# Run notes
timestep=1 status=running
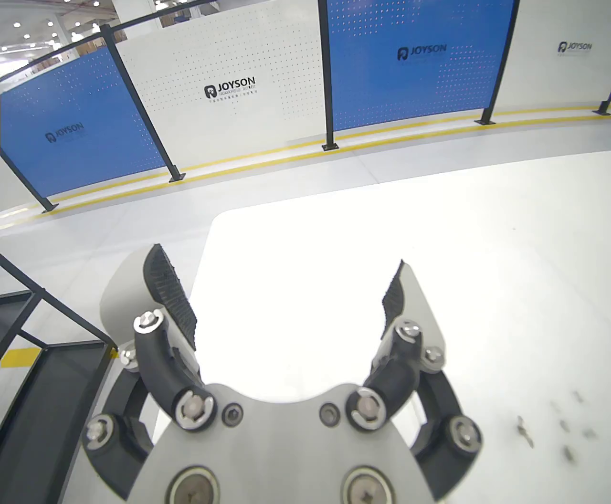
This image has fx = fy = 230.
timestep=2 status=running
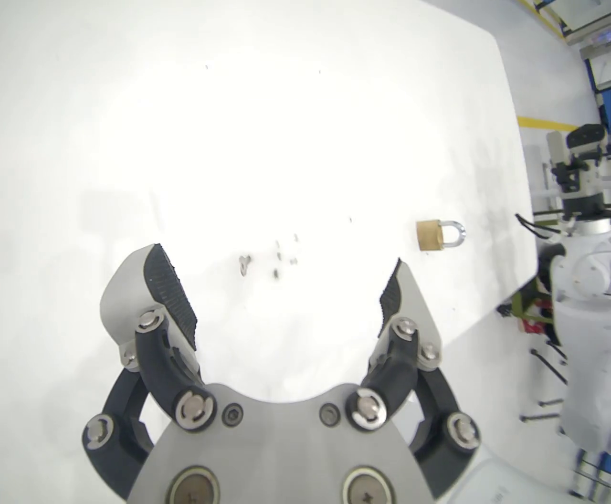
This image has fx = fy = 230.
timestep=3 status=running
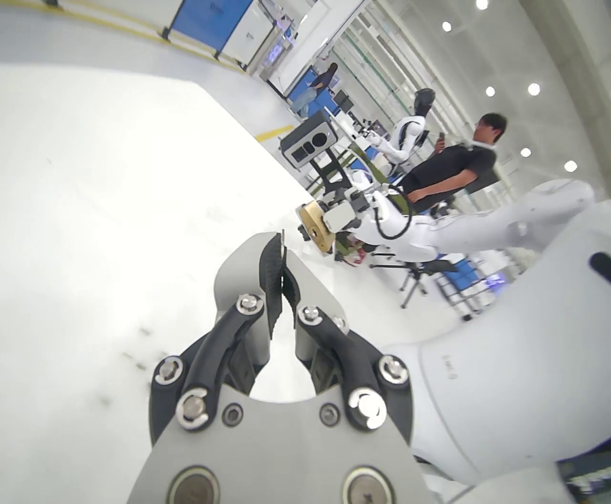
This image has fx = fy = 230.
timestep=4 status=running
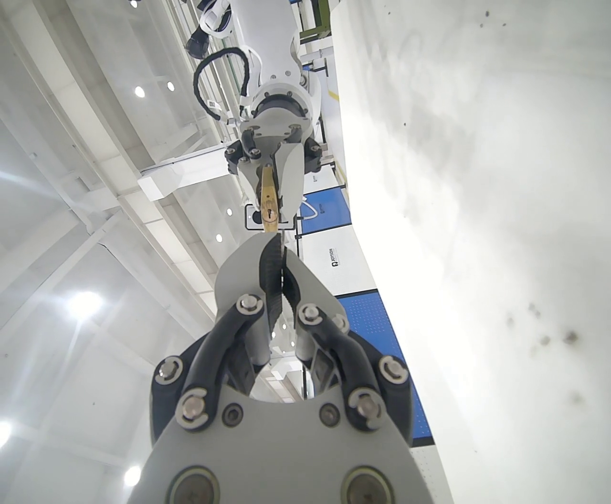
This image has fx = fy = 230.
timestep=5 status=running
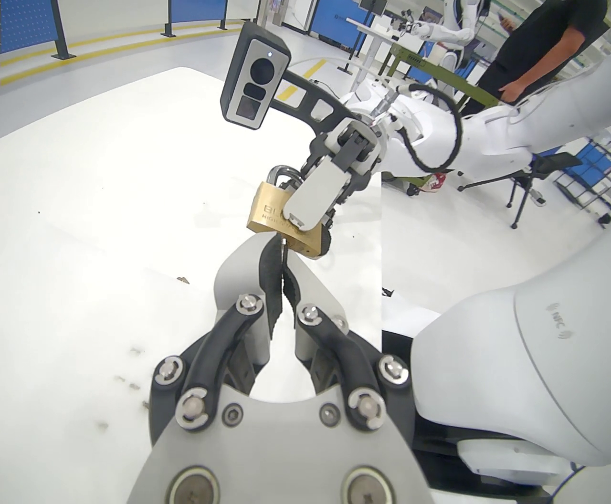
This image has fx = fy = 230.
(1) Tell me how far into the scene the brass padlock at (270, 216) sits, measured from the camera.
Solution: 0.13 m
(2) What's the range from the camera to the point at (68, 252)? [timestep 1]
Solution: 1.60 m
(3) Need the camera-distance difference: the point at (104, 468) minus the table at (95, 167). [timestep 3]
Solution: -0.13 m
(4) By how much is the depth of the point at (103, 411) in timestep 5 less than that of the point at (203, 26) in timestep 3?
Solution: 2.68 m
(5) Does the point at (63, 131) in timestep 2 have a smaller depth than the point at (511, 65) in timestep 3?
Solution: yes
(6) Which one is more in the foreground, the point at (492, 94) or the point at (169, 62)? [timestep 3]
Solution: the point at (169, 62)
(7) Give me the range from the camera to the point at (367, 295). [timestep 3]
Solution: 2.47 m
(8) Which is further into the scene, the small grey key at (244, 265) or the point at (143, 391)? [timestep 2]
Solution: the small grey key at (244, 265)
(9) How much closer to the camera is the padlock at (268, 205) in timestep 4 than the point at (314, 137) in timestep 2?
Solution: 0.11 m
